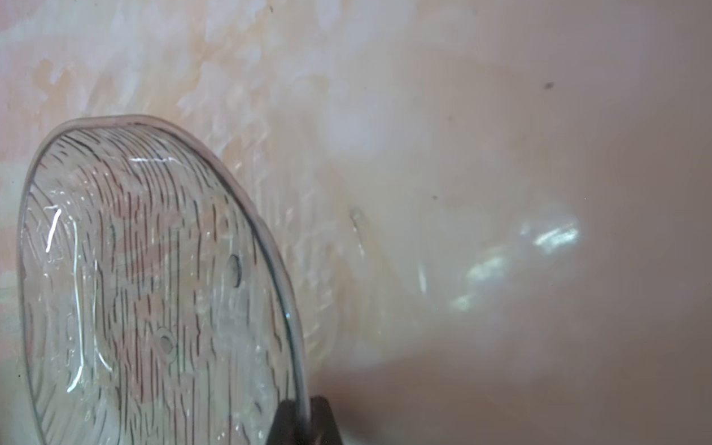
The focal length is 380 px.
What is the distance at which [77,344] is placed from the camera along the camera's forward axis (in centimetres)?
14.8

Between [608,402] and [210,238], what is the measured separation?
0.098 meters

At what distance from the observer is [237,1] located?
3.80 inches

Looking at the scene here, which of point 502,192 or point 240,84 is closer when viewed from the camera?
point 502,192

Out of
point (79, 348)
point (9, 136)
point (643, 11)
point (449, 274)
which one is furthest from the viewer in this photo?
point (9, 136)

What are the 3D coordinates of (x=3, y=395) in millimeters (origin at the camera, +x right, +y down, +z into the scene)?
(-325, 151, 313)

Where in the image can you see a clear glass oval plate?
(152, 337)

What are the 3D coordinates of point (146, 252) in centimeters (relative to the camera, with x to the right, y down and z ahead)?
(-7.4, 1.0, 12.6)

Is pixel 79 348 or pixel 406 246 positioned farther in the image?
pixel 79 348

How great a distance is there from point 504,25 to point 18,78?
0.839 ft

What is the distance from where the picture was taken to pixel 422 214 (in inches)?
3.15

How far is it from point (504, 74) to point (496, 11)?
1.0cm

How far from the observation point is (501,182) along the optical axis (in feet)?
0.236

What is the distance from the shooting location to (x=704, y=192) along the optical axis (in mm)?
59

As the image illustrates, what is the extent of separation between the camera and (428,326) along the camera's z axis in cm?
8.3

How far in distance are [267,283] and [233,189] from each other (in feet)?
0.090

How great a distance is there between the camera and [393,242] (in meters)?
0.084

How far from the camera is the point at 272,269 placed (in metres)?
0.103
